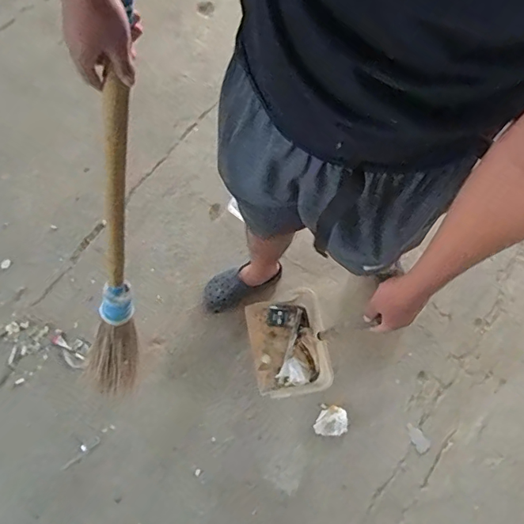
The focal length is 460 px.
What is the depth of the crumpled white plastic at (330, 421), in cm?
133.1
